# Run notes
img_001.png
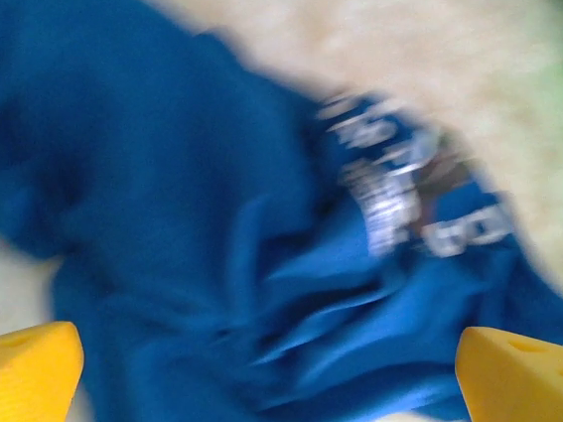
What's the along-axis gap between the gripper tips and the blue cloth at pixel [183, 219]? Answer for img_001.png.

0.094 metres

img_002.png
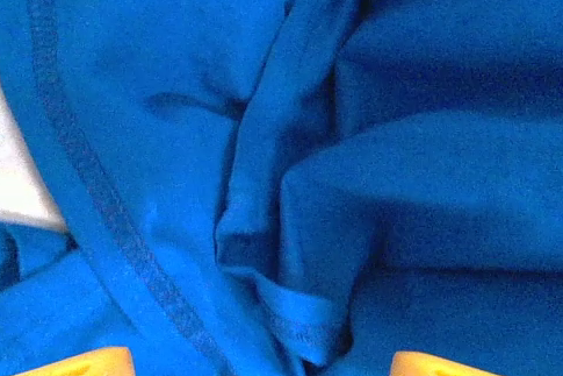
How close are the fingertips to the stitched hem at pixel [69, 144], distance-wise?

0.087 metres

